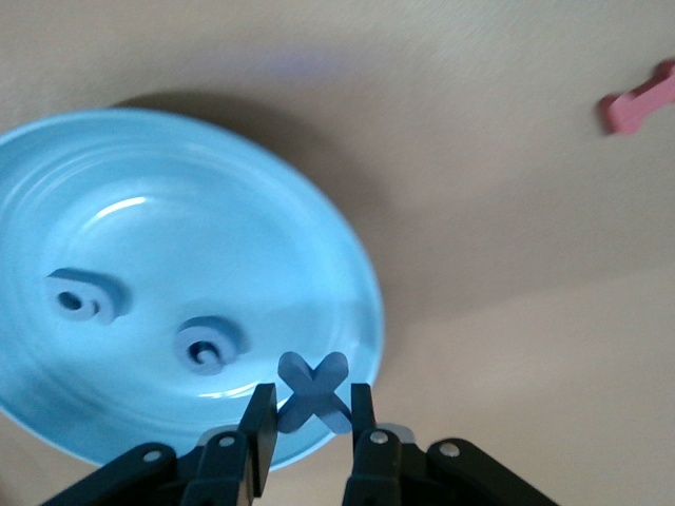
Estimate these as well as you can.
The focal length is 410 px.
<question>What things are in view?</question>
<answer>A blue plate, two curled blue pieces on it, a blue X-shaped piece, a pinkish-red piece and a black gripper are in view.</answer>
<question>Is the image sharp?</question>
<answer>No, it looks somewhat soft and blurry, especially toward the right side.</answer>
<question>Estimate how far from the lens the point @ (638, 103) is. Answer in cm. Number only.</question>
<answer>16.2</answer>
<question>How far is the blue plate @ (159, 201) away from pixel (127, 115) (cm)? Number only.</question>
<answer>4.5</answer>
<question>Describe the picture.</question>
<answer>A black gripper holds a blue X-shaped piece at the edge of a blue plate with two small blue pieces on it, while a pinkish-red piece lies off to the right on a beige surface.</answer>
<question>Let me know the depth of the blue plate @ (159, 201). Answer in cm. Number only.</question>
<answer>18.0</answer>
